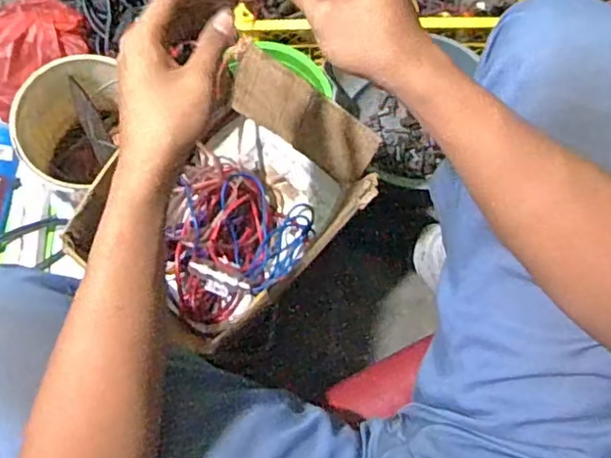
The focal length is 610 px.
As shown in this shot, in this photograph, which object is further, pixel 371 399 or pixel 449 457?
pixel 371 399

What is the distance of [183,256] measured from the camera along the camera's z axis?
746mm

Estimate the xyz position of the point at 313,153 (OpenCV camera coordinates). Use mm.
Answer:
(10, -90, 723)

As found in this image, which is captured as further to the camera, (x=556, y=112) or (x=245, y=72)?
(x=245, y=72)

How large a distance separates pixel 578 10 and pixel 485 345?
27.4cm

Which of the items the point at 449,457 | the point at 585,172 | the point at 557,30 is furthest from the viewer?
the point at 449,457

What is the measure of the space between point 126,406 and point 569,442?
0.345 m

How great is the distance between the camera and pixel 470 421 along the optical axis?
1.712ft

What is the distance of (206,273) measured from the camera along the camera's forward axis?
2.439 feet

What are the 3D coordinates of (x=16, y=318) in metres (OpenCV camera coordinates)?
(-0.220, 0.068, 0.462)

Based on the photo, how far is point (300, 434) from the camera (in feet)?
1.737

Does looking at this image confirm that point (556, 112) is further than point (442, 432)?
No

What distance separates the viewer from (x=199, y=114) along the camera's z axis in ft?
1.357

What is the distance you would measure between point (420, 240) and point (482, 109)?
1.484 feet

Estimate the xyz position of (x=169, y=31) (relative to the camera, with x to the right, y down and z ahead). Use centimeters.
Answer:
(-9.7, -14.1, 43.6)

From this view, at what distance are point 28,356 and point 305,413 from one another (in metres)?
0.254

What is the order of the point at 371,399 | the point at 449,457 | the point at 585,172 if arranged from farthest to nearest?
the point at 371,399
the point at 449,457
the point at 585,172

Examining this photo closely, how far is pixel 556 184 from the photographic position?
389 millimetres

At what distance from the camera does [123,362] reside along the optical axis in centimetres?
40.6

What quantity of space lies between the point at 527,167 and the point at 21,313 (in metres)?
0.381

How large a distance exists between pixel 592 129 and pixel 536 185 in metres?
0.085

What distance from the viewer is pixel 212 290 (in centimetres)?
74.4

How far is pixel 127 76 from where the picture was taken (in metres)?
0.409
